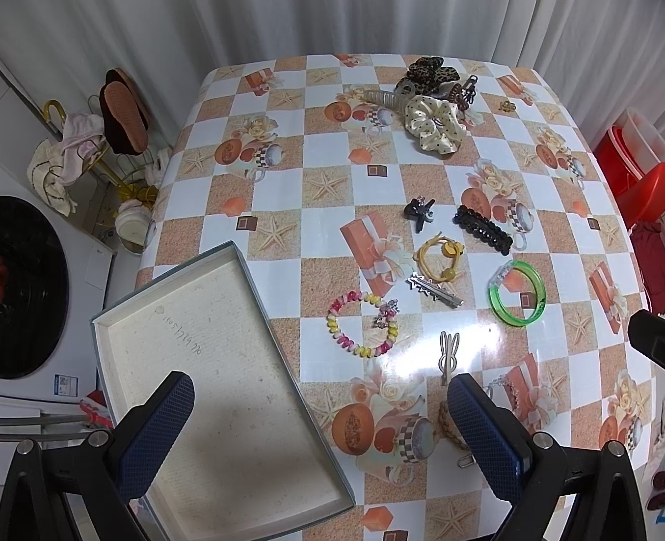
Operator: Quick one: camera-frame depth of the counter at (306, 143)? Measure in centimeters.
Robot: Around 40.4 centimeters.
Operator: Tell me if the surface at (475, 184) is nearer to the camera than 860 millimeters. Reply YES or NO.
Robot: YES.
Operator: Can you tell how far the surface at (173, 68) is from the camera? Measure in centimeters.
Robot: Around 61.8 centimeters.
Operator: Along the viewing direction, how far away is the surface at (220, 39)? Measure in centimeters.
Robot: Around 56.4 centimeters.
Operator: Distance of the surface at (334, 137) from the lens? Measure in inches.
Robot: Around 16.0 inches.
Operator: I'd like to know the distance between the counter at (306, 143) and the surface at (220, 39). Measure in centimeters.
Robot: Around 50.1 centimeters.
